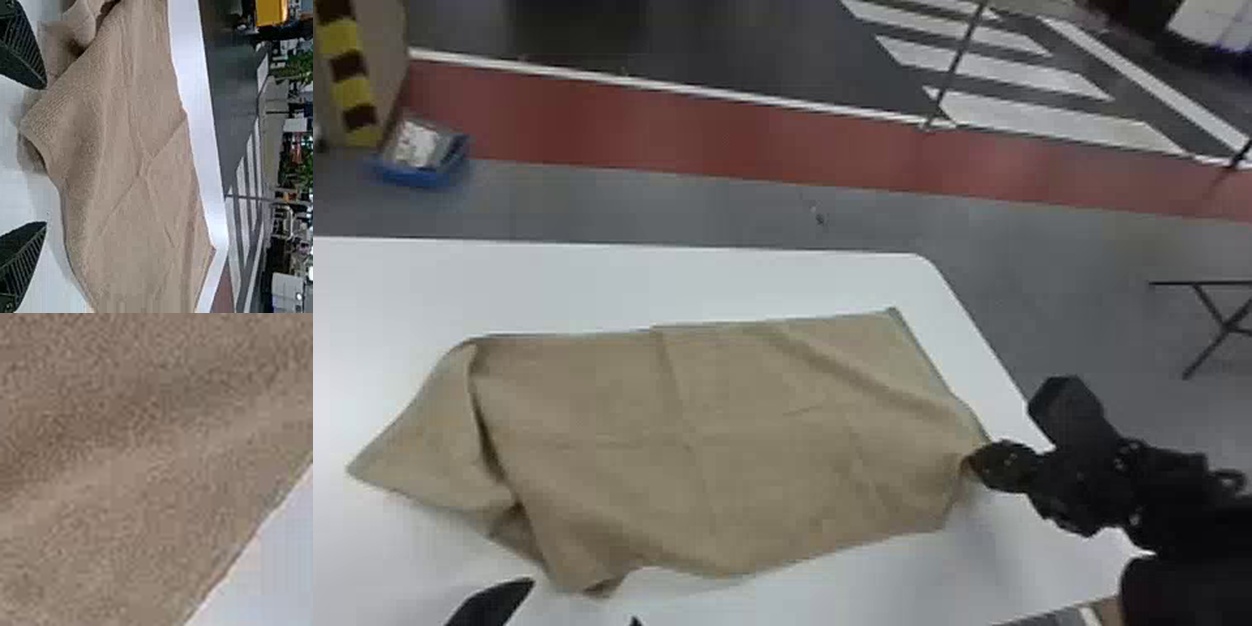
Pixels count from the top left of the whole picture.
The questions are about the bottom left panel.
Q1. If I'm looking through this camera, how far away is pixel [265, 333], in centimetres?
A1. 32.9 cm

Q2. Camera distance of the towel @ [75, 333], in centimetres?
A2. 26.6 cm

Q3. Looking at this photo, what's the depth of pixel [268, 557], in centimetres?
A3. 43.0 cm

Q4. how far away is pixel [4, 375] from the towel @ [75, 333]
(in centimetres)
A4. 3.5 cm

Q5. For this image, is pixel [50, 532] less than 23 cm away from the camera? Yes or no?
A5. no

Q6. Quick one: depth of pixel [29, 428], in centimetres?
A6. 26.9 cm

